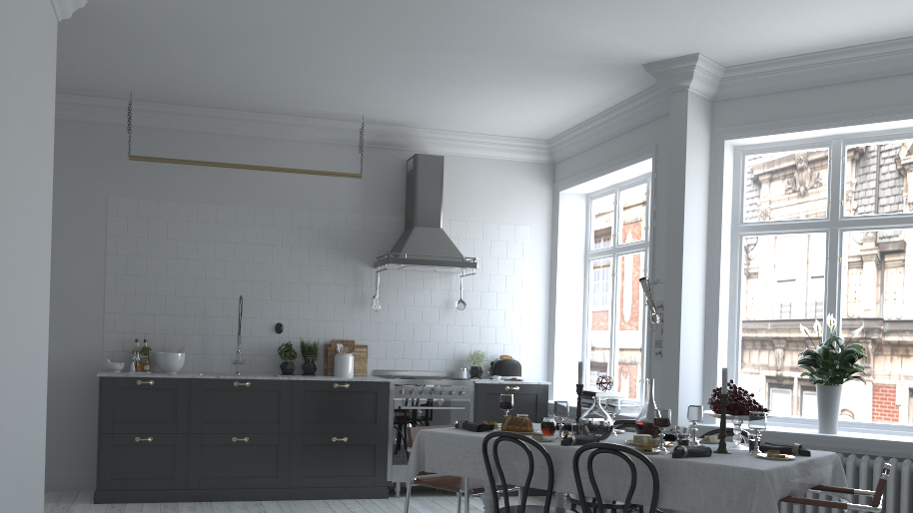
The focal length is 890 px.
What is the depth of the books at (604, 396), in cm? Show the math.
Edge pixels: (584, 401), (626, 396)
Physical size: about 37.1 cm
Size in pixels = sqrt((626 - 584)^2 + (401 - 396)^2) = 42 px
Distance = focal length * physical size / size in pixels = 890 * 37.1 / 42 = 786.2 cm
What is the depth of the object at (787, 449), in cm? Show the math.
Edge pixels: (758, 448), (810, 451)
Physical size: about 26.4 cm
Size in pixels = sqrt((810 - 758)^2 + (451 - 448)^2) = 52 px
Distance = focal length * physical size / size in pixels = 890 * 26.4 / 52 = 451.8 cm
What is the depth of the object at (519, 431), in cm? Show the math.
Edge pixels: (497, 429), (542, 432)
Physical size: about 26.4 cm
Size in pixels = sqrt((542 - 497)^2 + (432 - 429)^2) = 45 px
Distance = focal length * physical size / size in pixels = 890 * 26.4 / 45 = 522.1 cm
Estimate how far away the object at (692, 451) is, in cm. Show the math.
Edge pixels: (671, 452), (712, 450)
Physical size: about 19.5 cm
Size in pixels = sqrt((712 - 671)^2 + (452 - 450)^2) = 41 px
Distance = focal length * physical size / size in pixels = 890 * 19.5 / 41 = 423.3 cm
